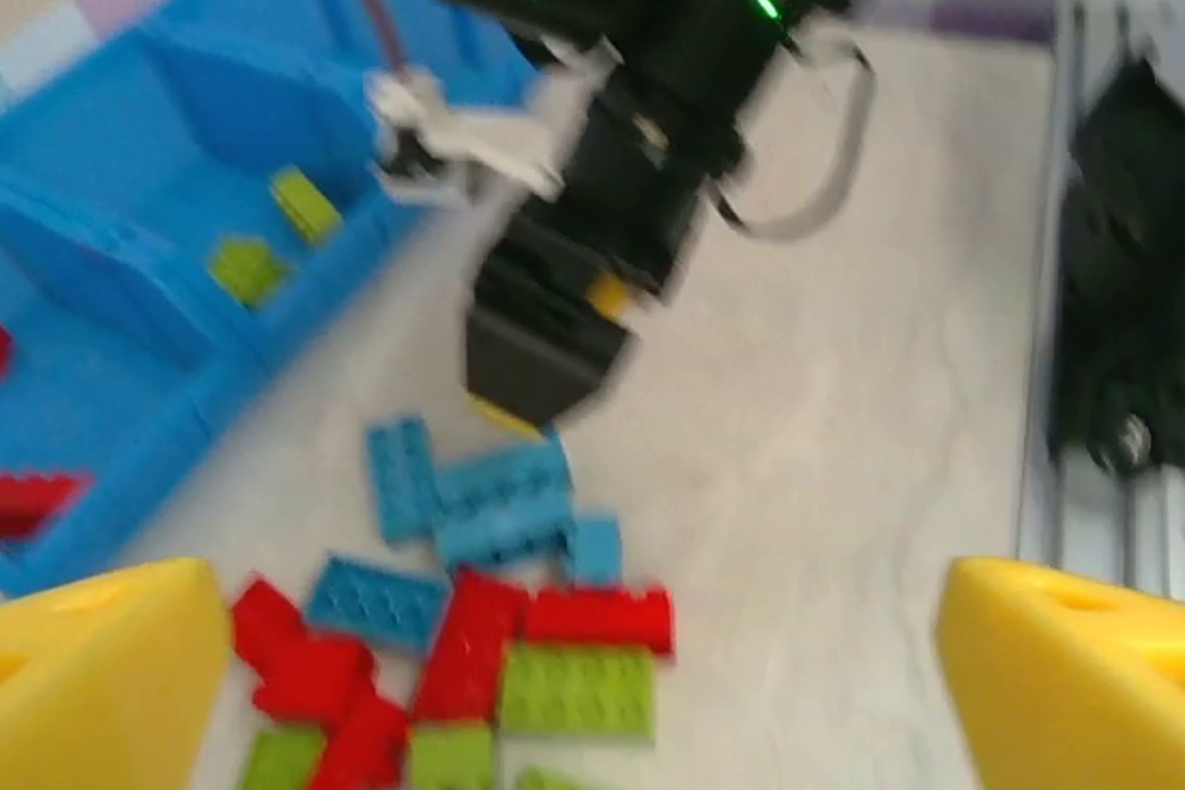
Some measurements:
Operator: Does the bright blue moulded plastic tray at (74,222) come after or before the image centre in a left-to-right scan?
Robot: Before.
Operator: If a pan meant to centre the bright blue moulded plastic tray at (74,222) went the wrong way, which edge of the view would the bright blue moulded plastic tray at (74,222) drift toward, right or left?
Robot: Left.
